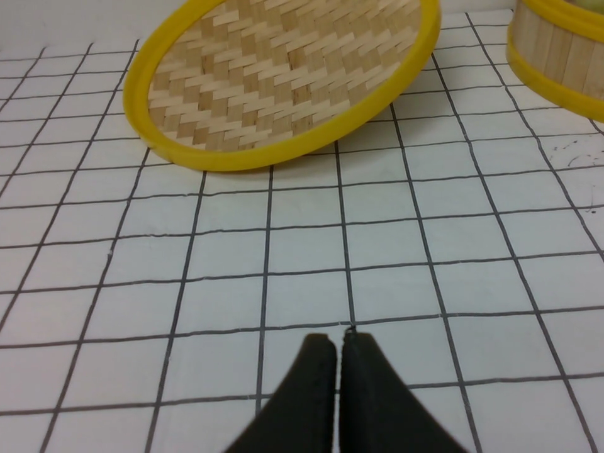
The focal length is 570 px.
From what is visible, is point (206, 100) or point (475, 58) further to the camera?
point (475, 58)

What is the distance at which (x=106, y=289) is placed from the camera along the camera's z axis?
32.9 centimetres

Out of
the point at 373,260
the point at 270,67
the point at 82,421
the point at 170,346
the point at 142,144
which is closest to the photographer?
the point at 82,421

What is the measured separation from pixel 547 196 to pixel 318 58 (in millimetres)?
214

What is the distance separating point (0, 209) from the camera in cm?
39.4

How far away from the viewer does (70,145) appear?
450 mm

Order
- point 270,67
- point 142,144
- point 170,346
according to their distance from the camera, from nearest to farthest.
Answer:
point 170,346, point 142,144, point 270,67

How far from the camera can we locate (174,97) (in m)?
0.469

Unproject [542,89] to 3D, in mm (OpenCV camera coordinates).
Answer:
(190, -108, 443)

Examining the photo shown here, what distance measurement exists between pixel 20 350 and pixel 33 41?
0.405 m

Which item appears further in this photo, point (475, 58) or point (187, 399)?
point (475, 58)

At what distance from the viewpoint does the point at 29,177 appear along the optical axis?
42.0 cm

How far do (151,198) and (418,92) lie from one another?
0.231m

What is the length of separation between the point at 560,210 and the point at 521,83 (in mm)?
162

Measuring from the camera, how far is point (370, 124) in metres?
0.436

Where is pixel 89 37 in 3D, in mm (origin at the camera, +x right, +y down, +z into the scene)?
(-215, -192, 591)

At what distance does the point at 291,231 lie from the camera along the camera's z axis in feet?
1.157

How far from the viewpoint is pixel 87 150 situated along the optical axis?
1.449ft

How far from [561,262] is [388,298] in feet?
0.330

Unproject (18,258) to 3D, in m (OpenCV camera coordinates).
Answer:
(-0.172, 0.019, 0.355)

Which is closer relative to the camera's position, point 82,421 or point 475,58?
point 82,421

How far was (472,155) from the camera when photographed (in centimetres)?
39.5

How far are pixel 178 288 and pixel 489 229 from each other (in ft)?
0.611
